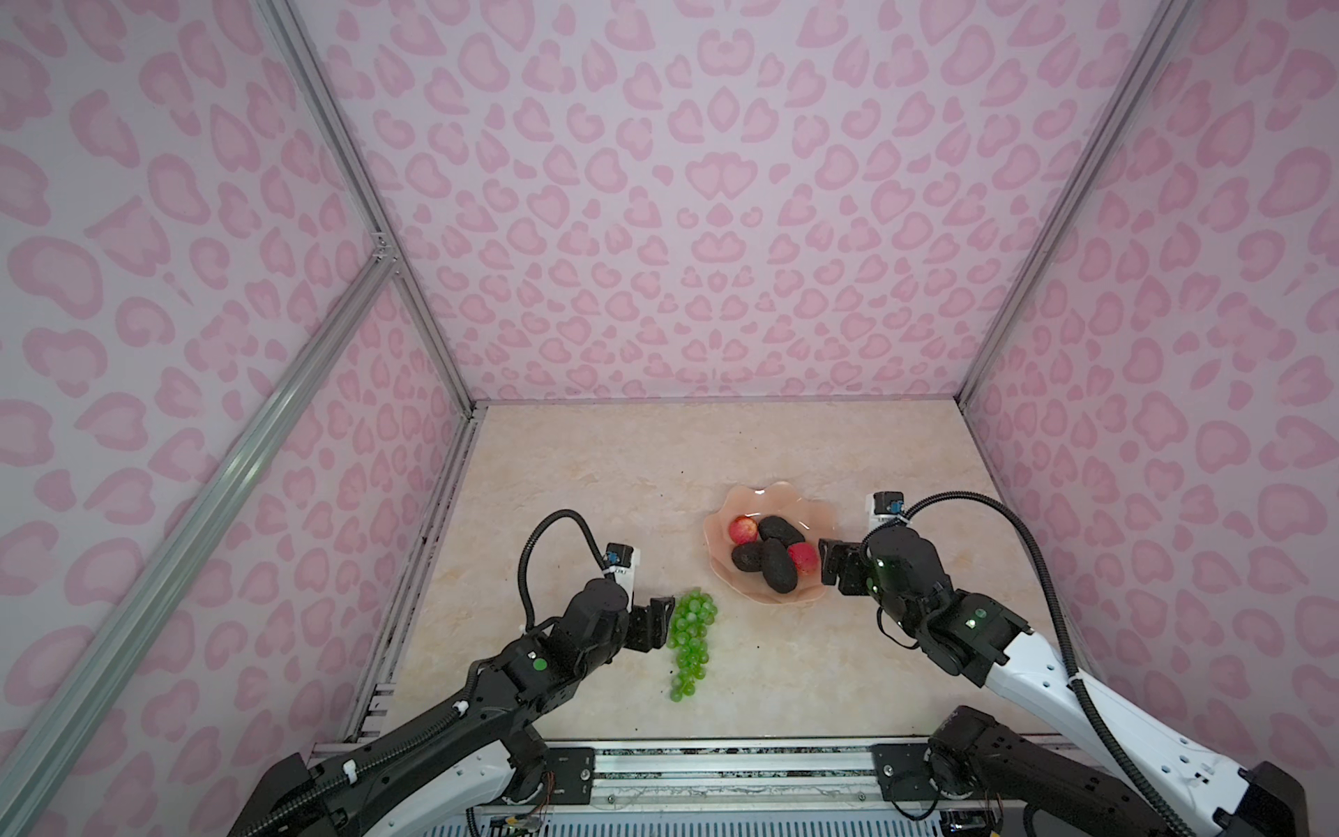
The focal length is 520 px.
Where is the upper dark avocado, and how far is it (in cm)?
(747, 556), 91.6 cm
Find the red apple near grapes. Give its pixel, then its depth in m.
(743, 529), 0.946 m
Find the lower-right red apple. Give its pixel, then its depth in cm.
(805, 559), 90.0 cm
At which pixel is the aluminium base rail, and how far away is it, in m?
(848, 775), 0.758 m
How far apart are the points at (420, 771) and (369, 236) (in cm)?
85.5
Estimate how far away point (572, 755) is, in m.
0.762
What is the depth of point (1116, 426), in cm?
84.9
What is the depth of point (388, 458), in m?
0.985
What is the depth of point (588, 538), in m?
0.692
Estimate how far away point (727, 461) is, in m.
1.127
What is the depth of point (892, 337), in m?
1.140
